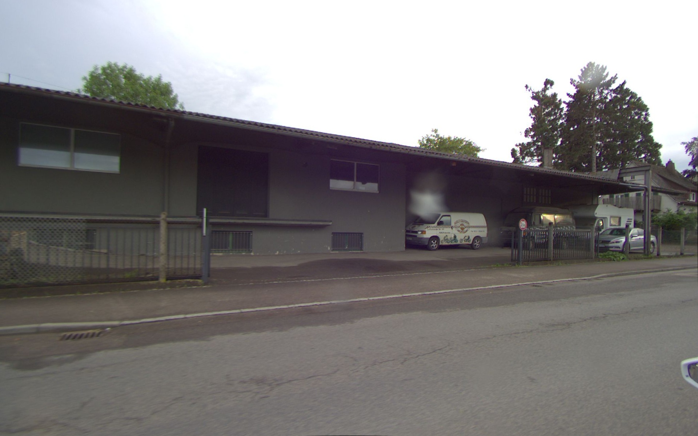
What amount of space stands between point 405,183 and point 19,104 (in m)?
15.5

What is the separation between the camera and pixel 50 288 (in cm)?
699

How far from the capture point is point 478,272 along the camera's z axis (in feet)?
36.7

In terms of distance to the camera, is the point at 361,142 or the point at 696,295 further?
the point at 361,142

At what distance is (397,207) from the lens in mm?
17195

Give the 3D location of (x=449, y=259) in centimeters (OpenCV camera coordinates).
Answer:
(379, 144, 1382)

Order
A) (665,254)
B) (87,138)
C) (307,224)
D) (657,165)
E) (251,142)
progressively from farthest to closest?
(657,165) → (665,254) → (307,224) → (251,142) → (87,138)

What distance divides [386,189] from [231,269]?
29.7 ft

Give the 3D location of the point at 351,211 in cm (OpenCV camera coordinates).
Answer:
(-1, -40, 1607)

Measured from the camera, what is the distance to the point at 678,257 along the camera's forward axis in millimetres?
17172

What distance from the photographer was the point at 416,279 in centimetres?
986

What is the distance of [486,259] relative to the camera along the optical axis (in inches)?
556

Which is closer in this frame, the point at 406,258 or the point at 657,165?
the point at 406,258

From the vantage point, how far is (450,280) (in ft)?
32.4

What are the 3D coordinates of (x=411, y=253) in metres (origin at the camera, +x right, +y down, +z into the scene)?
(2.46, 1.32, 14.72)

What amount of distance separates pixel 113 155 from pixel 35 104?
7.74ft

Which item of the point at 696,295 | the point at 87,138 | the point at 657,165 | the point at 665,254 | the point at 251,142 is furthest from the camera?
the point at 657,165

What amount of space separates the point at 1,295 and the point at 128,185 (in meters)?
6.06

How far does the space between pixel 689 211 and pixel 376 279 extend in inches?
1793

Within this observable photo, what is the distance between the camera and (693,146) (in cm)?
4718

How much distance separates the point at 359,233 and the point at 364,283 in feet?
24.5

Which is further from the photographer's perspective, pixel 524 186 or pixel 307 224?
pixel 524 186

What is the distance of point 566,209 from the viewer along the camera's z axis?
2221 centimetres
